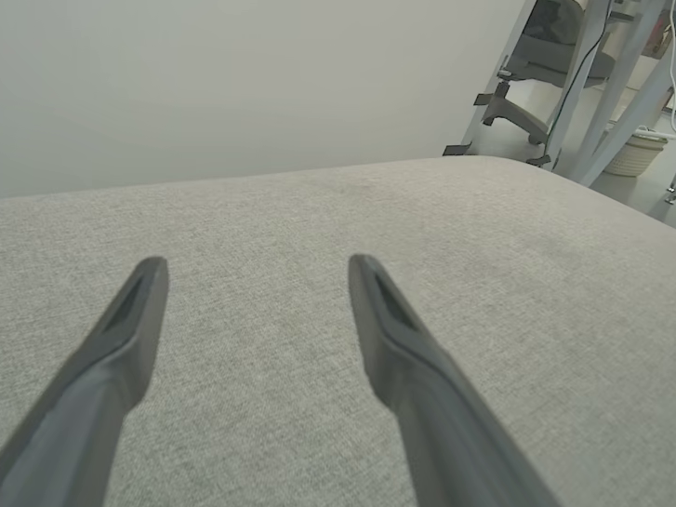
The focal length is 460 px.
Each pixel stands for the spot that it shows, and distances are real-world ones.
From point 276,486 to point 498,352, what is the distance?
5.19 inches

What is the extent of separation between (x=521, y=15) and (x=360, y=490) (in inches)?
28.77

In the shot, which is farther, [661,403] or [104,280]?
[661,403]

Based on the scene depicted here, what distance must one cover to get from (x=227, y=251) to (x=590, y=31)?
1.23m

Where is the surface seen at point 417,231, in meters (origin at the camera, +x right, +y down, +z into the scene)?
(0.050, -0.015, 0.315)

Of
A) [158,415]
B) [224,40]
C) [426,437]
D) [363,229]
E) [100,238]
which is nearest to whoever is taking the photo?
[426,437]

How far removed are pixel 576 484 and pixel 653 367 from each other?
0.386 feet

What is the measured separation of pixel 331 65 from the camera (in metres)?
0.54

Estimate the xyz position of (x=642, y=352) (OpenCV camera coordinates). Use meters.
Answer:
(0.159, 0.052, 0.275)

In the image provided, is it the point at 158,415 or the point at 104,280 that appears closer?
the point at 158,415

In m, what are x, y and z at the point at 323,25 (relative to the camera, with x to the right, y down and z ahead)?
(-0.016, -0.252, 0.500)

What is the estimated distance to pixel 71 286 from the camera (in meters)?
0.17

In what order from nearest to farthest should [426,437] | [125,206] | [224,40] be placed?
1. [426,437]
2. [125,206]
3. [224,40]

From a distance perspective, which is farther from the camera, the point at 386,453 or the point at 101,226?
the point at 101,226

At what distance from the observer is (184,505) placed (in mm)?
119

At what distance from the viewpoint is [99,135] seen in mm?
414

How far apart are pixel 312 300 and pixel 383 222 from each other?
0.12 meters

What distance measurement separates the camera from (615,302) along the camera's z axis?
315 millimetres

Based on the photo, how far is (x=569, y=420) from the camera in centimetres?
20.5

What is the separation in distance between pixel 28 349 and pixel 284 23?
1.429ft

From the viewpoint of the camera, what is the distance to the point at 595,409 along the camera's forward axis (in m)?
0.22

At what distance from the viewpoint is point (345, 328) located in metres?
0.20

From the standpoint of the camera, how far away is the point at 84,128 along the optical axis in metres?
0.40
